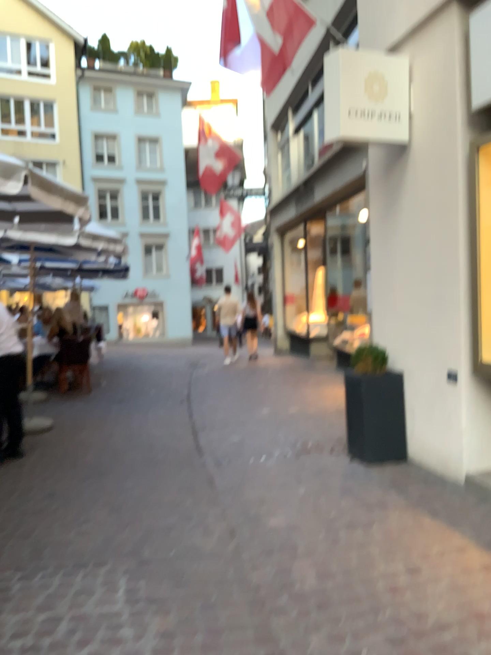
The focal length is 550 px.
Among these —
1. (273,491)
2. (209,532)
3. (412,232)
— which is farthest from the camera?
(412,232)

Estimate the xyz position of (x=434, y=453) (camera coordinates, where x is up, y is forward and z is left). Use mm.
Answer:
(-947, 3941, -1360)

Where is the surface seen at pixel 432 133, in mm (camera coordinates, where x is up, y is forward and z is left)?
(1271, 3746, -1276)

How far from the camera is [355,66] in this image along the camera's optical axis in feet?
12.5

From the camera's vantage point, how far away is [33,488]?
3908 millimetres

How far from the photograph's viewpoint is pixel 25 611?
237cm

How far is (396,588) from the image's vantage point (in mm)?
2467

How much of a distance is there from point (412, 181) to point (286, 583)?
2.88m

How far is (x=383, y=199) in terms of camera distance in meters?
4.52

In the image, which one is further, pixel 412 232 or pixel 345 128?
pixel 412 232

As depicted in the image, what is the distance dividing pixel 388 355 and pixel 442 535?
192 centimetres

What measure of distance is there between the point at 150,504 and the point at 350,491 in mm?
1320

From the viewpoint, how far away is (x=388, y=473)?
3.99m

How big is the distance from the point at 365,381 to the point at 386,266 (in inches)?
38.4

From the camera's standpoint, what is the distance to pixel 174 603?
96.0 inches

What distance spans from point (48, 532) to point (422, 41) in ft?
13.3

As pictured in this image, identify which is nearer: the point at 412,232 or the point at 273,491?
the point at 273,491

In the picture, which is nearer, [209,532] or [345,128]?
[209,532]

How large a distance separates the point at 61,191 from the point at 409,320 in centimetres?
267

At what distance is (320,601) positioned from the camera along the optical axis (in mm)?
2426

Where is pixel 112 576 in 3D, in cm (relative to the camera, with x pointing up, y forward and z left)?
(-124, 268, 64)

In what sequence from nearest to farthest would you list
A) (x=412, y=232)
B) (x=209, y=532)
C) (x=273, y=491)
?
1. (x=209, y=532)
2. (x=273, y=491)
3. (x=412, y=232)

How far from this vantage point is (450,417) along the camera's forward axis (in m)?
3.72
